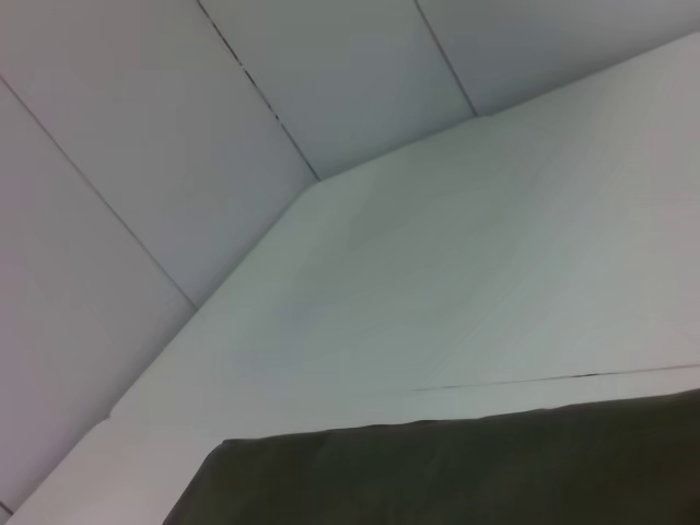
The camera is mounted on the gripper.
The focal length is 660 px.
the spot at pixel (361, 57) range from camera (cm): 108.0
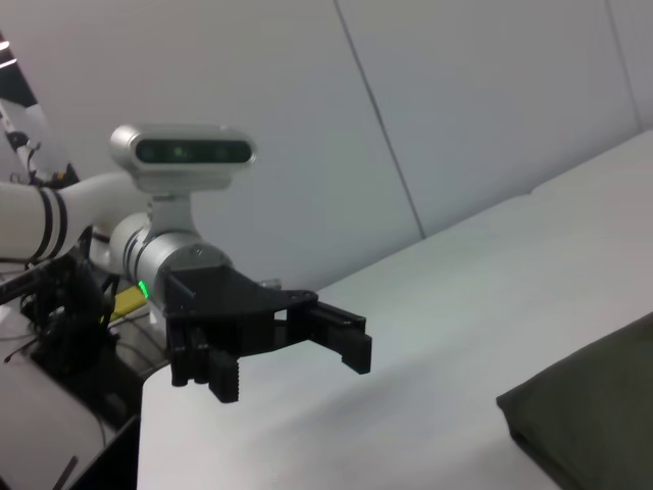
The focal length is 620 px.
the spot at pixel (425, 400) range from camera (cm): 50.9
